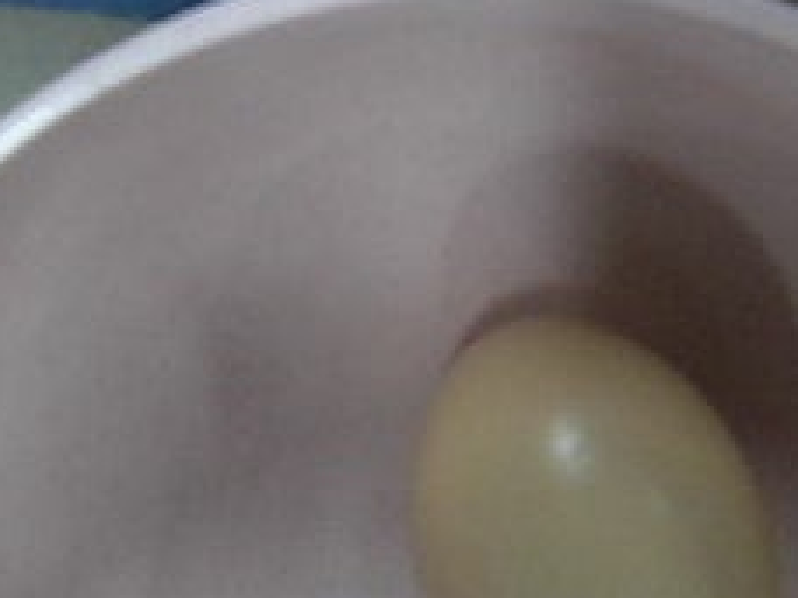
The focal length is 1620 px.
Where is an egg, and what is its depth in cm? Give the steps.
Pixel: (600, 568)
Endpoints: (414, 545), (775, 545)
Span in pixels = 775 - 414 = 361 px
Real span ~ 3.9 cm
Depth = focal length * real span / span in pixels = 1620 * 3.9 / 361 = 17.5 cm
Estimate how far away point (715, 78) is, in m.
0.144
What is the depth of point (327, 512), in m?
0.194
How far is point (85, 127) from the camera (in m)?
0.143
